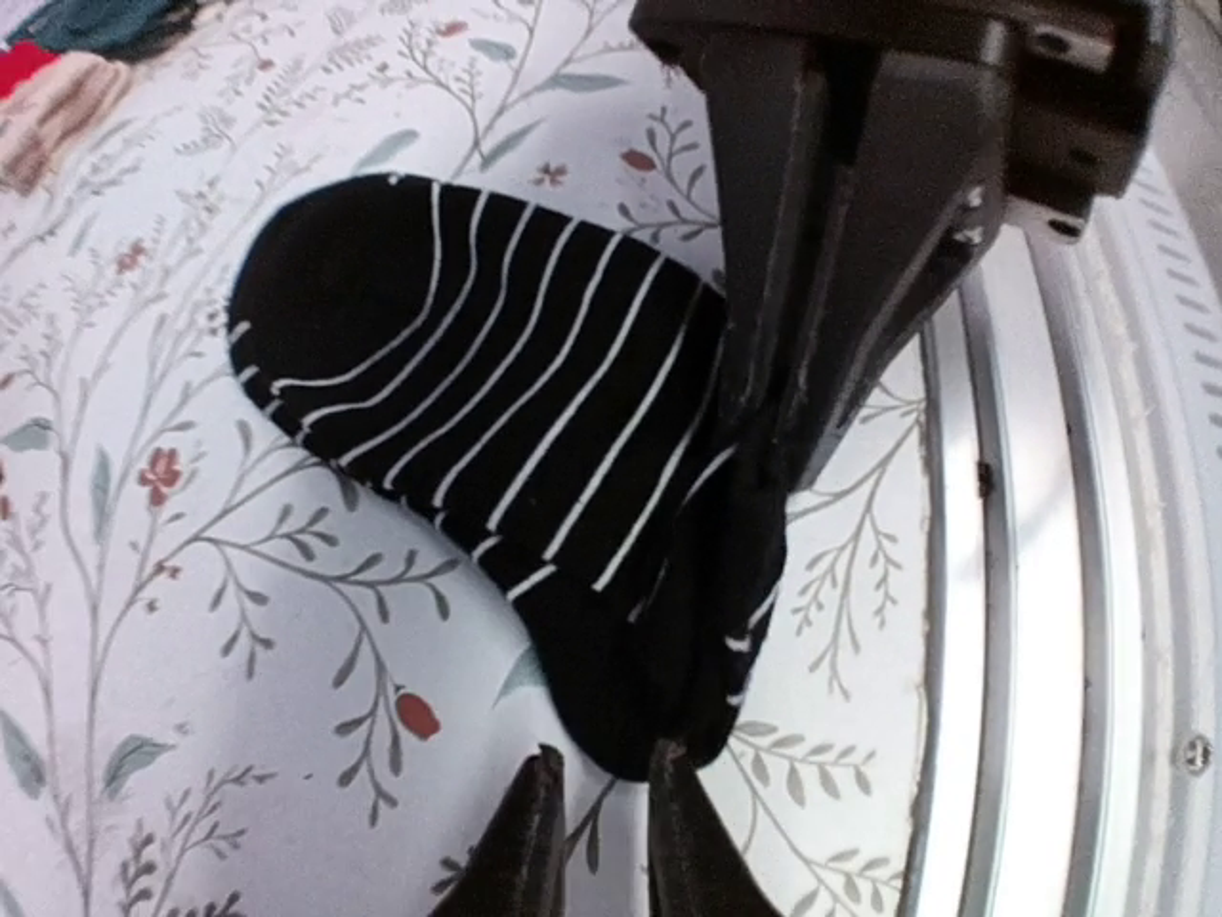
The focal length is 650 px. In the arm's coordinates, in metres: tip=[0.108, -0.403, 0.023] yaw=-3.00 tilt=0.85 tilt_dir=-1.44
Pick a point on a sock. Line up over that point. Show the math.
Sock: at (485, 354)
Spot straight below the gripper: (605, 769)
Error right in the image ≈ -0.027 m
Error up in the image ≈ 0.088 m
Image right, in the arm's axes = (cos(yaw), sin(yaw)) = (cos(-3.00), sin(-3.00)) = (-0.990, -0.141)
Image up, in the arm's axes = (-sin(yaw), cos(yaw)) = (0.141, -0.990)
Move = error right * image right + error up * image up = -0.027 * (-0.990, -0.141) + 0.088 * (0.141, -0.990) = (0.039, -0.083) m
Target = tip + move = (0.108, -0.403) + (0.039, -0.083) = (0.147, -0.486) m
Length of the move = sqrt(0.039^2 + (-0.083)^2) = 0.092 m
Already lined up (within 0.02 m)? 0.092 >= 0.02, so no
